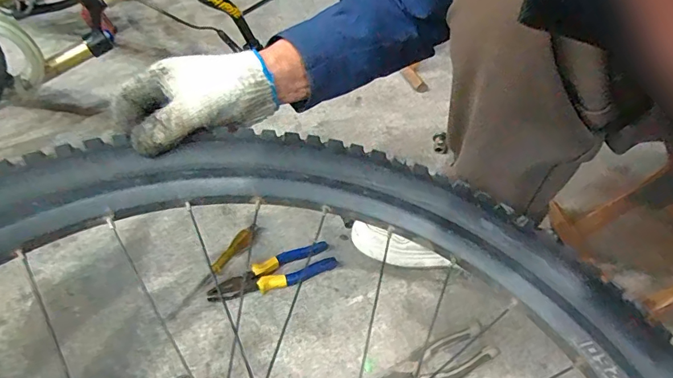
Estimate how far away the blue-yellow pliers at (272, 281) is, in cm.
67.2
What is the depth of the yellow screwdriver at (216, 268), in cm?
67.8
